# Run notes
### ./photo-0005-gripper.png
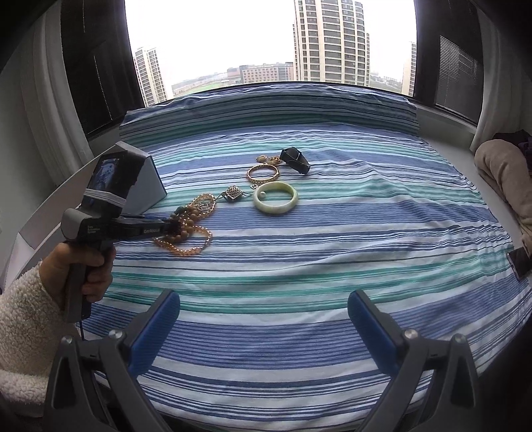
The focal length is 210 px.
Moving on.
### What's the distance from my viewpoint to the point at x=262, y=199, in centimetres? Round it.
36

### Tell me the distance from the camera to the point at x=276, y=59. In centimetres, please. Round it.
60

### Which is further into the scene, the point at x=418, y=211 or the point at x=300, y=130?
point at x=300, y=130

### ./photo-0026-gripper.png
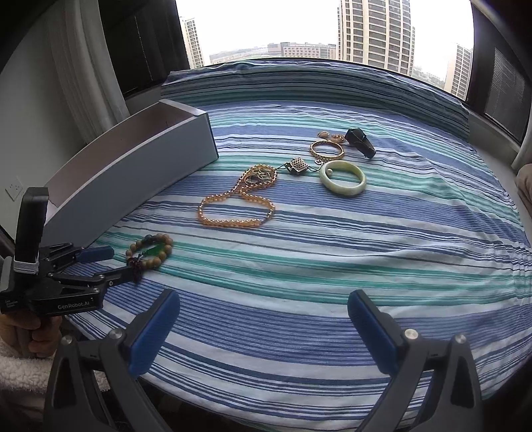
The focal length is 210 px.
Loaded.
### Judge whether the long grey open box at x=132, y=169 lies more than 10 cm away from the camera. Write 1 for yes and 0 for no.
1

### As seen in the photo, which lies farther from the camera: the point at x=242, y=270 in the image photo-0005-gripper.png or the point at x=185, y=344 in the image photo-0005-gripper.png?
point at x=242, y=270 in the image photo-0005-gripper.png

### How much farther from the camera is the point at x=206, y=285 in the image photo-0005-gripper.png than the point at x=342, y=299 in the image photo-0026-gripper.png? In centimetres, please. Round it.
5

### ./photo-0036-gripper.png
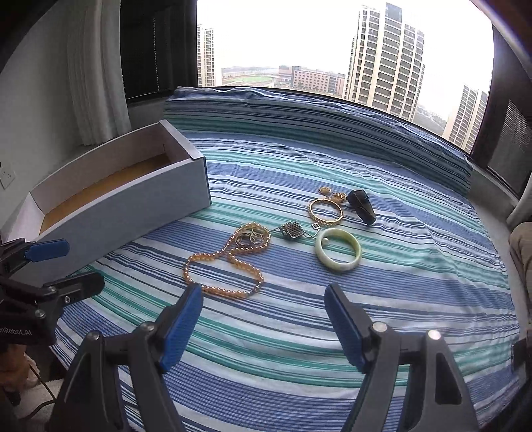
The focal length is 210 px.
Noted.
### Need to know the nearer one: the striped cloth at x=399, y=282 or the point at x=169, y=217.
striped cloth at x=399, y=282

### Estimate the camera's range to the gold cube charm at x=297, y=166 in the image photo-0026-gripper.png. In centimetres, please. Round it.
32

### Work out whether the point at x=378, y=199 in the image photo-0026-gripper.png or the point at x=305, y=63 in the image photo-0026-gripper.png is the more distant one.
point at x=305, y=63 in the image photo-0026-gripper.png

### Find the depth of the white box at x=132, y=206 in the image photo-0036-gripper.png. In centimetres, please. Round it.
26

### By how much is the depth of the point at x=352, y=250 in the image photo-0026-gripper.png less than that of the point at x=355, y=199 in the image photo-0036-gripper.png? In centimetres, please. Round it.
12

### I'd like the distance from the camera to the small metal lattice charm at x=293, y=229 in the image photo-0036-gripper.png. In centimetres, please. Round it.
32

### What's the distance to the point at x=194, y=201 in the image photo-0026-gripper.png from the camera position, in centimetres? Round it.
31

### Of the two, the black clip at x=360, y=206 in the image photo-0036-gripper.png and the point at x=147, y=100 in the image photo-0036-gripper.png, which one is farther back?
point at x=147, y=100 in the image photo-0036-gripper.png

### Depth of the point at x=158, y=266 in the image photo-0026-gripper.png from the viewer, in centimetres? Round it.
24

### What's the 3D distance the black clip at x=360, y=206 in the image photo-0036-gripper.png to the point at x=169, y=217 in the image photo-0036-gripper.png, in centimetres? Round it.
34

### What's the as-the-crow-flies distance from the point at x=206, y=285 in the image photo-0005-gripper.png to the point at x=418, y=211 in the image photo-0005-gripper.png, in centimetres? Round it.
38

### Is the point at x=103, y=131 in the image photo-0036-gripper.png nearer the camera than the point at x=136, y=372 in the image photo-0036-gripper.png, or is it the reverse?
point at x=136, y=372 in the image photo-0036-gripper.png

